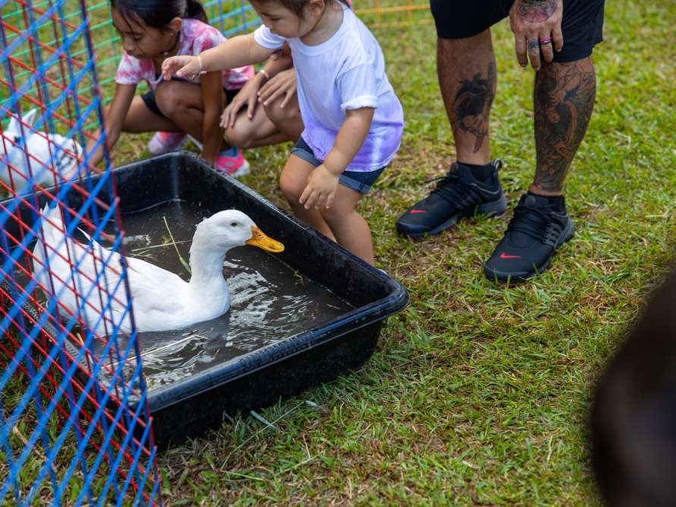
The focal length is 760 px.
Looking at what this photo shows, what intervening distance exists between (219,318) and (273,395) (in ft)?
1.33

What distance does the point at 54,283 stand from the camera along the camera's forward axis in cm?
225

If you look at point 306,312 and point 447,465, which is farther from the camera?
point 306,312

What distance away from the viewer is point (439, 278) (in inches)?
105

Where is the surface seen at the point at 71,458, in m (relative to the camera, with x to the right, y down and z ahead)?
(-0.69, 0.53, 1.95)

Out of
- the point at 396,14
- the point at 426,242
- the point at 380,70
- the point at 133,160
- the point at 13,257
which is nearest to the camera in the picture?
the point at 13,257

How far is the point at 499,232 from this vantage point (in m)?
2.92

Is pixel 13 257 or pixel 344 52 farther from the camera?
pixel 344 52

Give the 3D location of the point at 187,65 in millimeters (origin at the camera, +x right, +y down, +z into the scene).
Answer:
(-483, -602, 2423)

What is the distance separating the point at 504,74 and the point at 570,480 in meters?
2.73

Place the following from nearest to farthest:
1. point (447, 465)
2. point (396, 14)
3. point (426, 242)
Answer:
point (447, 465) < point (426, 242) < point (396, 14)

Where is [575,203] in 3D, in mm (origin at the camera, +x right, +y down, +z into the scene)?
(950, -201, 3029)

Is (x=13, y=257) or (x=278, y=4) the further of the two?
(x=278, y=4)

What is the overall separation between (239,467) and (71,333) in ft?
2.03

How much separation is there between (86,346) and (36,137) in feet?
6.92

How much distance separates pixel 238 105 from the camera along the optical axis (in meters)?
3.06

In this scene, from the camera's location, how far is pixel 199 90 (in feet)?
10.3

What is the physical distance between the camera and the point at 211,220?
2273 mm

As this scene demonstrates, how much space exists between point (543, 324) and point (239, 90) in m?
1.67

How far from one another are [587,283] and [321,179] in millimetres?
1048

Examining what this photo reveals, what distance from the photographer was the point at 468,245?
2852 mm

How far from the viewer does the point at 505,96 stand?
3886 millimetres

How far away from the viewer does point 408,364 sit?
2.28m
